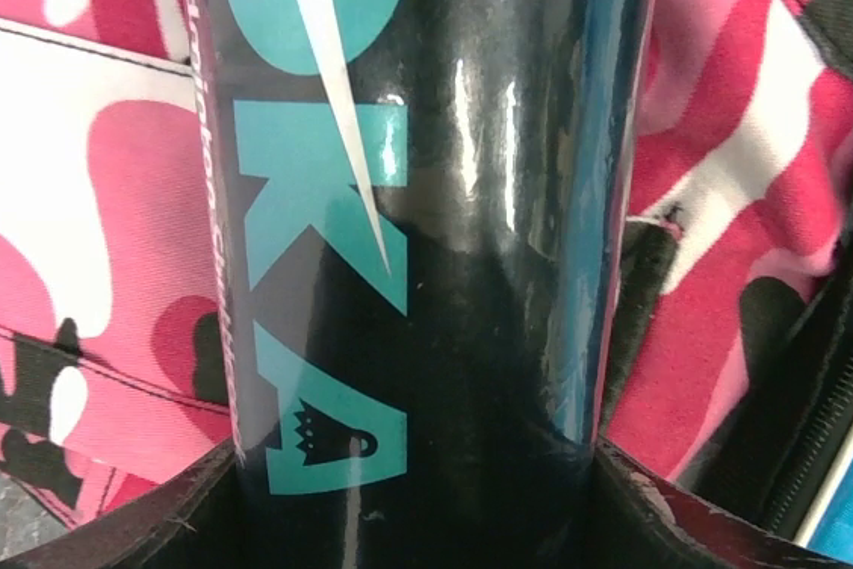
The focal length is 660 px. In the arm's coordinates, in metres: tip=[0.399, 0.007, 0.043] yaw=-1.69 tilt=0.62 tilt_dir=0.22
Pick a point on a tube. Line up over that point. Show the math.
Tube: pixel (413, 112)
Going straight down, the gripper lands at: (417, 437)
Error right in the image ≈ 0.013 m
Error up in the image ≈ 0.066 m
Image right, in the arm's axes = (cos(yaw), sin(yaw)) = (cos(-1.69), sin(-1.69)) = (-0.119, -0.993)
Image up, in the arm's axes = (-sin(yaw), cos(yaw)) = (0.993, -0.119)
Move = error right · image right + error up · image up = 0.013 · (-0.119, -0.993) + 0.066 · (0.993, -0.119) = (0.064, -0.021) m
New position = tip + move = (0.399, 0.007) + (0.064, -0.021) = (0.463, -0.014) m
Length of the move = √(0.064² + (-0.021)²) = 0.067 m
Lined up already (within 0.02 m)? 0.067 ≥ 0.02, so no
